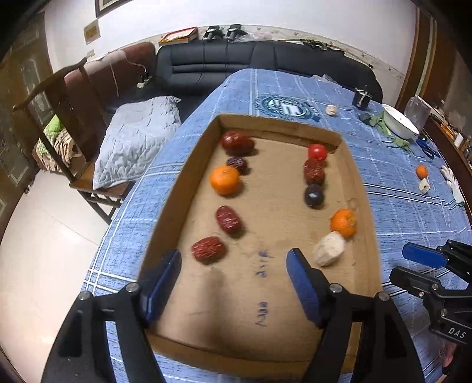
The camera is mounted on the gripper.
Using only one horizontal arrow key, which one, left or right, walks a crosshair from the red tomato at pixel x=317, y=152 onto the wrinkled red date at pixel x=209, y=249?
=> Left.
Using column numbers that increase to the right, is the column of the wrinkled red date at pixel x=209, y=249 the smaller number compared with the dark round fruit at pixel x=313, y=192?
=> Yes.
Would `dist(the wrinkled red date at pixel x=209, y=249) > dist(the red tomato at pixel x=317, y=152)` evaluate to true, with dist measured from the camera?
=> No.
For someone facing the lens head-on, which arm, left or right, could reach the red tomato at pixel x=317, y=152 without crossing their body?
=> Left.
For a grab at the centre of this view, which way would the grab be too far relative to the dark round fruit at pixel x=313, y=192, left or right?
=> Left.
